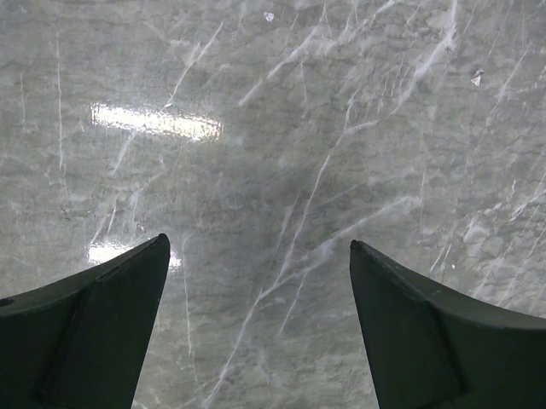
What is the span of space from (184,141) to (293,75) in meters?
0.094

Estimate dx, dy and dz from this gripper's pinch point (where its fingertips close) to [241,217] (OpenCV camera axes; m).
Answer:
(-0.017, -0.009, 0.107)

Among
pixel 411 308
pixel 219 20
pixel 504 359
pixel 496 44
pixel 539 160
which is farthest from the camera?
pixel 539 160

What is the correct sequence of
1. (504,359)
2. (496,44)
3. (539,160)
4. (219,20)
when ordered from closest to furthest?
(504,359), (219,20), (496,44), (539,160)

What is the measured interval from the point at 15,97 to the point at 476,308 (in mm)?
277

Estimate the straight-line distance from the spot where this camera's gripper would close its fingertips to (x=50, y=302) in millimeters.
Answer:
86

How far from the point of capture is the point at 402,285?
0.092m

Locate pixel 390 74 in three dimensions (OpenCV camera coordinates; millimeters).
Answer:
(93, -103, 260)

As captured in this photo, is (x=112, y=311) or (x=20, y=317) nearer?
(x=20, y=317)

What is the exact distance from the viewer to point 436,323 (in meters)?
0.072

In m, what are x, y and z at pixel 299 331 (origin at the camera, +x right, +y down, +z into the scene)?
(0.023, 0.104, 0.278)

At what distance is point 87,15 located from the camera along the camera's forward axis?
220mm

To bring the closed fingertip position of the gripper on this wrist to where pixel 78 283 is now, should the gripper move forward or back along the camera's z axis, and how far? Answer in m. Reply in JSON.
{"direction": "back", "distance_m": 0.058}

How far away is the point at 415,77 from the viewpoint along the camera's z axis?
0.263 meters

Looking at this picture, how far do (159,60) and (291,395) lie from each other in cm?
28.6

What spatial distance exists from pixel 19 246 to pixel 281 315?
0.199 meters

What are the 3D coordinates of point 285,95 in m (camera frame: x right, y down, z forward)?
(0.010, -0.083, 0.248)

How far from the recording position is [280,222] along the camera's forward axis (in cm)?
26.2

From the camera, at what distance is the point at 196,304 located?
260 mm

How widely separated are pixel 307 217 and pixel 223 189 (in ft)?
0.228

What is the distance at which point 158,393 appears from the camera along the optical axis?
0.869ft

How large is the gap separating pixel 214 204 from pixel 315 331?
0.136 m

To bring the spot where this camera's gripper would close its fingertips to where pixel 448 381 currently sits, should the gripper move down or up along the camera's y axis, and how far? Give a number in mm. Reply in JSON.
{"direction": "down", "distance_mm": 18}

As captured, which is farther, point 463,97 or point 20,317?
point 463,97

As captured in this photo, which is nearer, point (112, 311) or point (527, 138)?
point (112, 311)

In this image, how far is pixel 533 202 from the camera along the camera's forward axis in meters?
0.298

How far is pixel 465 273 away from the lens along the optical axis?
0.296m
